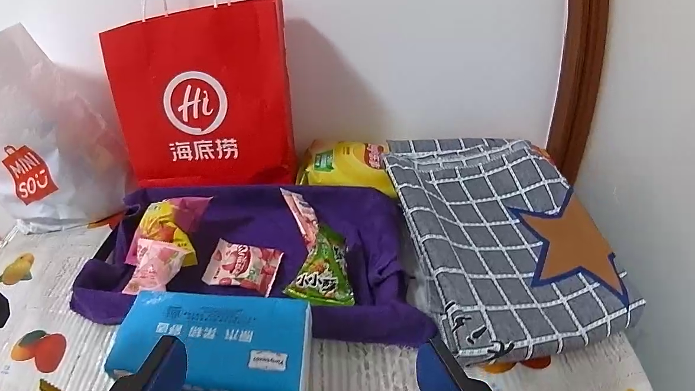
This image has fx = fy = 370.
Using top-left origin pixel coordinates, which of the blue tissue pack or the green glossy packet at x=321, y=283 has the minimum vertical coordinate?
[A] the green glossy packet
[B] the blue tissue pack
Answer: A
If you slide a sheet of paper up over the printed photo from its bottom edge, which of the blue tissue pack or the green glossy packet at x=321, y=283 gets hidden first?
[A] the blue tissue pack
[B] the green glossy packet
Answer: A
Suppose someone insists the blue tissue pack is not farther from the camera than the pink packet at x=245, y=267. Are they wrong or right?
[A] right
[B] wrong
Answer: A
